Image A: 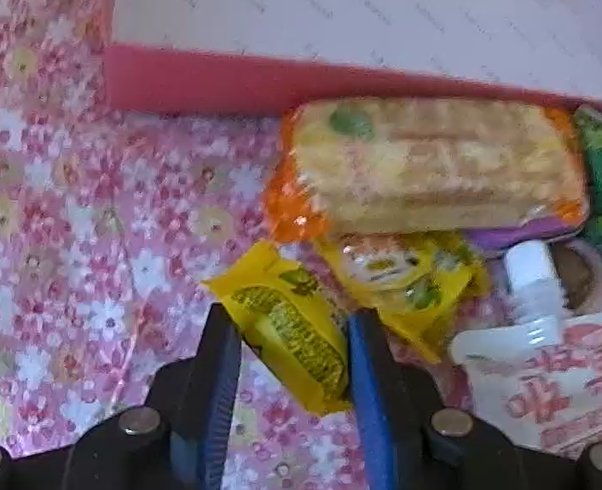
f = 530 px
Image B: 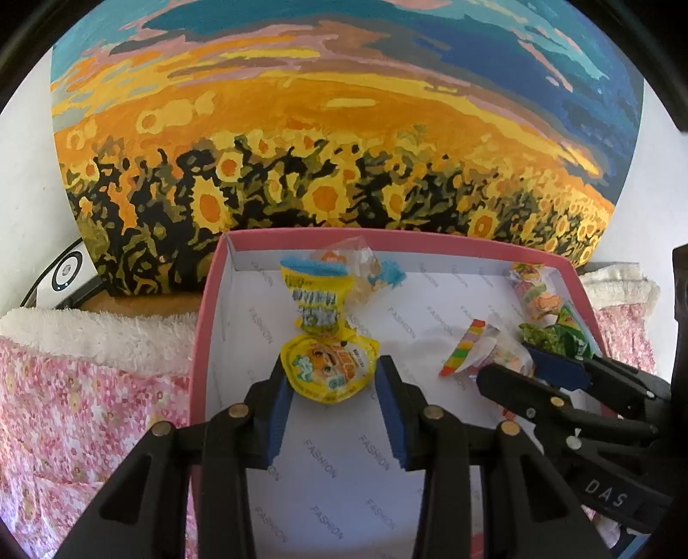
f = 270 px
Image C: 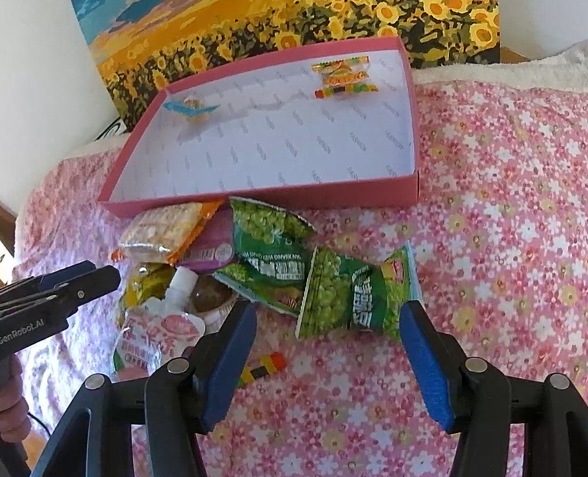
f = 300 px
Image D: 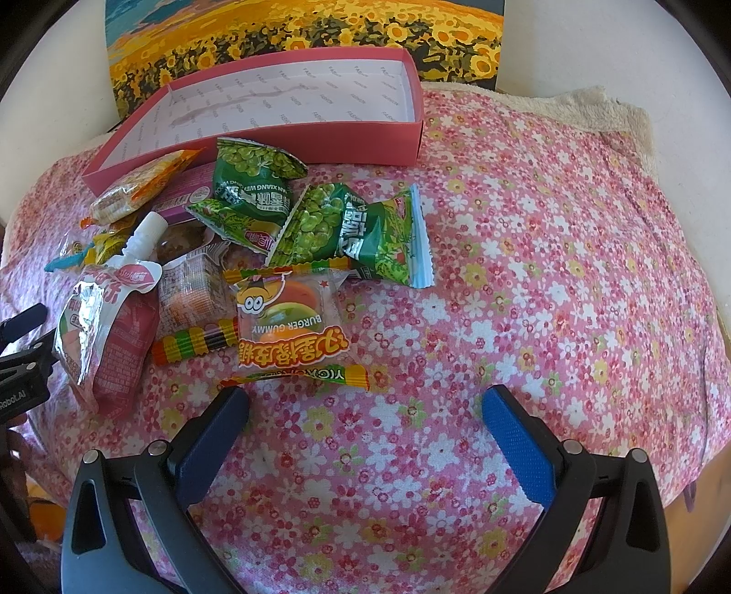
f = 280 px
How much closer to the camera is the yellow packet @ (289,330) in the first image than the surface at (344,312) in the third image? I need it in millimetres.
33 millimetres
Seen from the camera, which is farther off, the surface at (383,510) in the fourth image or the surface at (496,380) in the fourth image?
The surface at (496,380) in the fourth image
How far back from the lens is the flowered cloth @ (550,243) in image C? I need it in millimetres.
Roughly 133 millimetres
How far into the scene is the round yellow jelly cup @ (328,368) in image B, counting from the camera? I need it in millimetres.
Roughly 108 millimetres
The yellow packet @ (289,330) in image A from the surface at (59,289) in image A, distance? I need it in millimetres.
Roughly 71 millimetres
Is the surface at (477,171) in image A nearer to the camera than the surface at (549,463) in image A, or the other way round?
The surface at (549,463) in image A
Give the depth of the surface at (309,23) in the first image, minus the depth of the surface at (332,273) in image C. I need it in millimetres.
34 millimetres
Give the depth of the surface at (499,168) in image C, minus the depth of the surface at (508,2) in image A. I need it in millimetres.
-65 millimetres
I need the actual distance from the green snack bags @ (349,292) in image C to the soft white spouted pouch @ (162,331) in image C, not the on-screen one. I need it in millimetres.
Roughly 110 millimetres
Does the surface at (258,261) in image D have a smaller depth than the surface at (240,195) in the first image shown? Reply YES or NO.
YES
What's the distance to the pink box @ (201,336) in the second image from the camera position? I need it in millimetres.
Roughly 100 millimetres
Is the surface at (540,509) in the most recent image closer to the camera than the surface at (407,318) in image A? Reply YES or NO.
YES
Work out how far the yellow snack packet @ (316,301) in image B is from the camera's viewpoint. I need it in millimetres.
Roughly 114 millimetres
